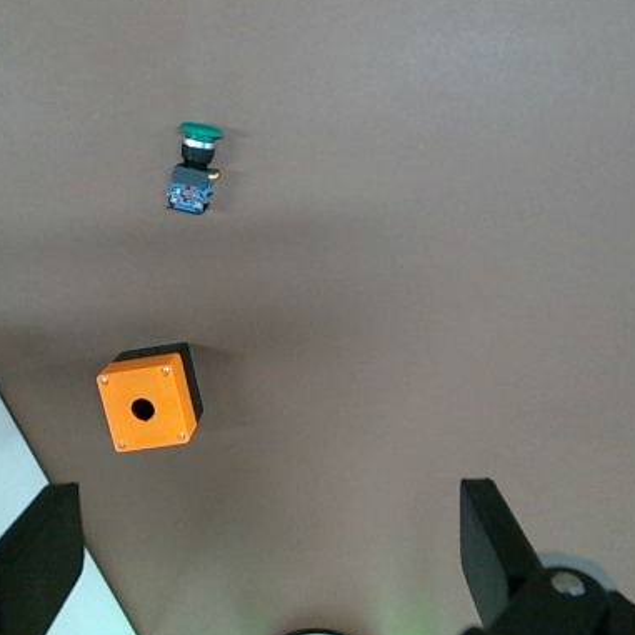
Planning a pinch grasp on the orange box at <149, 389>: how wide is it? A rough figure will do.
I'd estimate 9 centimetres.
